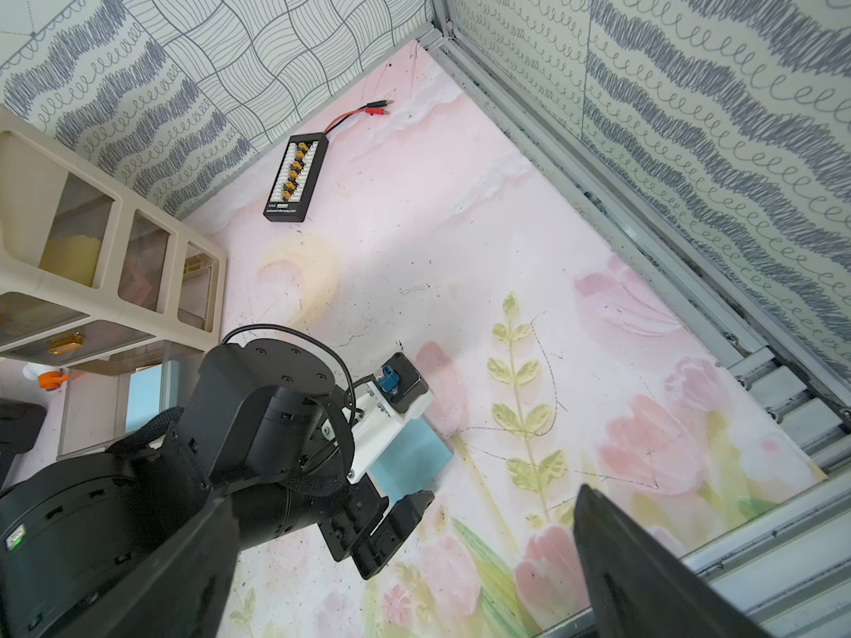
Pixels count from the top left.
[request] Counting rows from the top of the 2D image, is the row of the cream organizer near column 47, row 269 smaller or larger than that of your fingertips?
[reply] The row number is smaller for the cream organizer near column 47, row 269.
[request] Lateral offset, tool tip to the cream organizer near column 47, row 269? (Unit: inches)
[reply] That's 13.4 inches left.
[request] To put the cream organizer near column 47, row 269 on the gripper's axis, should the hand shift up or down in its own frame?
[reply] You'd move down.
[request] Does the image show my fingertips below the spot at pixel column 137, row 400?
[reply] Yes.
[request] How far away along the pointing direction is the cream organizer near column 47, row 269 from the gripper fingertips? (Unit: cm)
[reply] It's 25.5 centimetres.
